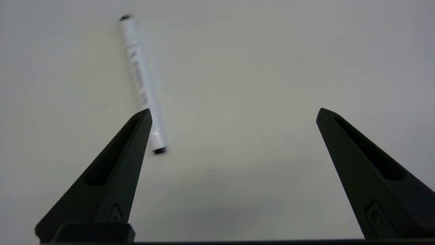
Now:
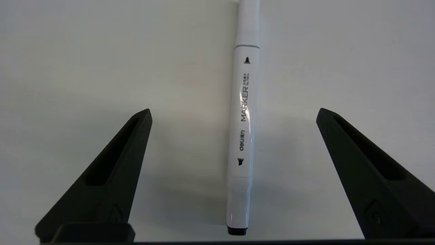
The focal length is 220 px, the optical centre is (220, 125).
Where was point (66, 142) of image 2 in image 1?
[36, 143]
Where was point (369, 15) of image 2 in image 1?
[203, 13]
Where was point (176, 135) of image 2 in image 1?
[108, 116]
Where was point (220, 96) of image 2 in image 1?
[128, 85]
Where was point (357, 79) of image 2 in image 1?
[207, 50]
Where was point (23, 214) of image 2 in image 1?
[19, 198]
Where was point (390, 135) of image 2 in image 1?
[237, 75]
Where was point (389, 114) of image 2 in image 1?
[232, 64]
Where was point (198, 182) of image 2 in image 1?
hidden
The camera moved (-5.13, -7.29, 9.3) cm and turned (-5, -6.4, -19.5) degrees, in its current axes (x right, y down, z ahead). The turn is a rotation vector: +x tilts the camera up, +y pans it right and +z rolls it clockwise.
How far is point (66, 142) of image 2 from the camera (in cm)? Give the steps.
Match in image 1: (36, 143)
Lens distortion: small
With the camera's turn undone = (36, 143) rotated by (5, 6.4, 19.5) degrees = (80, 69)
Shift in y = 69 - 142 = -73 px
Pixels from centre = 69 - 125 = -56 px
Depth = (focal length × move down - pixels from centre × move ahead) / shift = (220 × (-7.29) - (-56) × 9.3) / (-73) = (-1603.8 - (-520.8)) / (-73) = -1083 / (-73) = 14.8 cm
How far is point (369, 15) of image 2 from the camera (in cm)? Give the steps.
Match in image 1: (203, 13)
Lens distortion: small
With the camera's turn undone = (203, 13) rotated by (5, 6.4, 19.5) degrees = (271, -8)
Shift in x = 271 - 369 = -98 px
Pixels from centre = 271 - 220 = 51 px
Depth = (focal length × move right - pixels from centre × move ahead) / shift = (220 × (-5.13) - 51 × 9.3) / (-98) = (-1128.6 - 474.3) / (-98) = -1602.9 / (-98) = 16.4 cm
